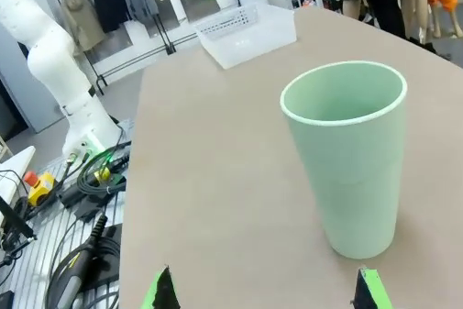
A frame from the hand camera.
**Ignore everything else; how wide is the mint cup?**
I'd estimate 7.2 centimeters.

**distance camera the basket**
Around 69.1 centimeters.

